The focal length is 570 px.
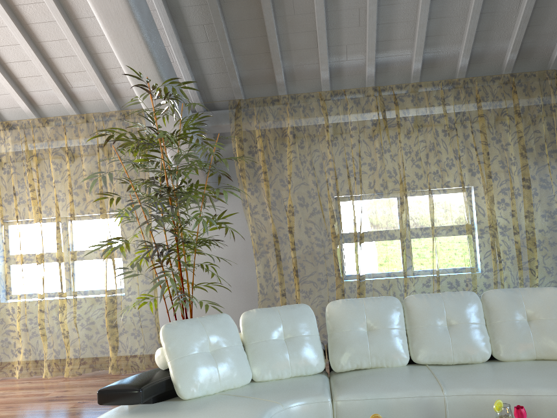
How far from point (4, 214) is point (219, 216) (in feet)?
37.1

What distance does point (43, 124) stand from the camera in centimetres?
1358

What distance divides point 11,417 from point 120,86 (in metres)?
3.06

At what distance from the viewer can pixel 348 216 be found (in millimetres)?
11499

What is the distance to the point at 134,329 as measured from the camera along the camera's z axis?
1243 centimetres

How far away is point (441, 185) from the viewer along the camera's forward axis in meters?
10.9

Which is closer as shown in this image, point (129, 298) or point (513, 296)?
point (513, 296)

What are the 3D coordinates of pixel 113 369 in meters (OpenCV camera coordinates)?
(-5.16, 4.99, 17.93)

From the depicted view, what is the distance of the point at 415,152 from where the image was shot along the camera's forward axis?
36.5ft

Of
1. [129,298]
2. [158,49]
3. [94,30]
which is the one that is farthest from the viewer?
[129,298]

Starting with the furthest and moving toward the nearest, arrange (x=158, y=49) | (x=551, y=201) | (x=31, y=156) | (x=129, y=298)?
(x=31, y=156)
(x=129, y=298)
(x=551, y=201)
(x=158, y=49)

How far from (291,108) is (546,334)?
8945 millimetres

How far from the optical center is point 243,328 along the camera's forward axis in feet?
11.4

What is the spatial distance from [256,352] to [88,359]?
10.7 meters

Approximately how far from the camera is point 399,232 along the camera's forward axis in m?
11.1

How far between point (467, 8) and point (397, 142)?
612 cm

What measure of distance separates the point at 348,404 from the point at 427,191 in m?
8.52

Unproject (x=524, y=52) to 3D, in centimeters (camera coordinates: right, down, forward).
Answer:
(227, -144, 527)

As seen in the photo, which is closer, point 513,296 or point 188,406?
point 188,406

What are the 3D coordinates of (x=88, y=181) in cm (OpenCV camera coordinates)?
(-443, -63, 1340)

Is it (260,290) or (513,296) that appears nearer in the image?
(513,296)

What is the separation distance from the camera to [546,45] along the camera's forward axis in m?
5.19

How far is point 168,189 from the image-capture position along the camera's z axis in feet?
14.0
